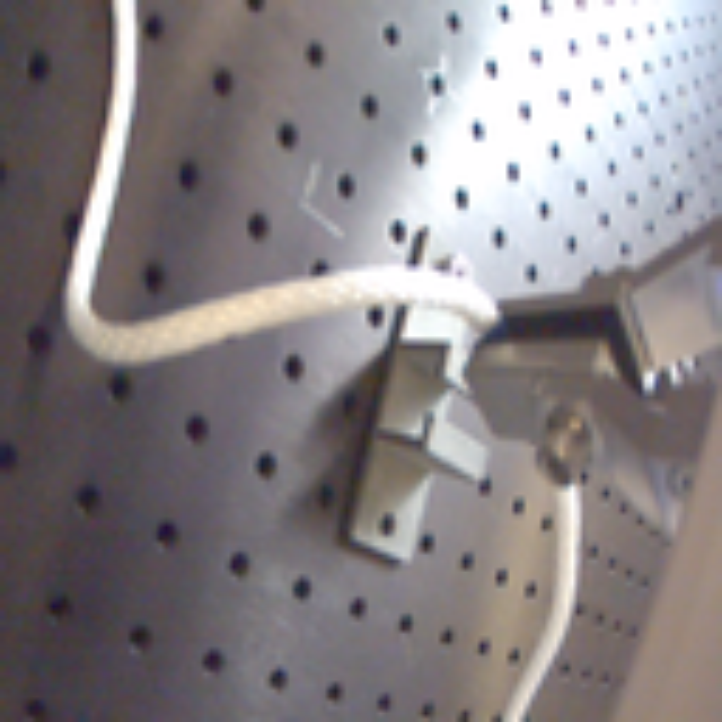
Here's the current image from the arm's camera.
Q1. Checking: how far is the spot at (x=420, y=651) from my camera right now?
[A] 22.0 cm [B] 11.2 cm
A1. [A] 22.0 cm

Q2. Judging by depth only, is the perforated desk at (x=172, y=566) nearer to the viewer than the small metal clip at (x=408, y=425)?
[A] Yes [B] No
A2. [A] Yes

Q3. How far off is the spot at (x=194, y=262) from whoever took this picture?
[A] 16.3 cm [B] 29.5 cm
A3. [A] 16.3 cm

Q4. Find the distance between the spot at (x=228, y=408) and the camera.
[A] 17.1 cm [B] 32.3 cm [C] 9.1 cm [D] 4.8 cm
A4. [A] 17.1 cm

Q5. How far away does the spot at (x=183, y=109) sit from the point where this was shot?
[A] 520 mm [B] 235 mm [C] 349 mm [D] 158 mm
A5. [D] 158 mm

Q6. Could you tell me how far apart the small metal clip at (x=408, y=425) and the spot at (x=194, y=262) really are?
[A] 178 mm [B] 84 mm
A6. [B] 84 mm

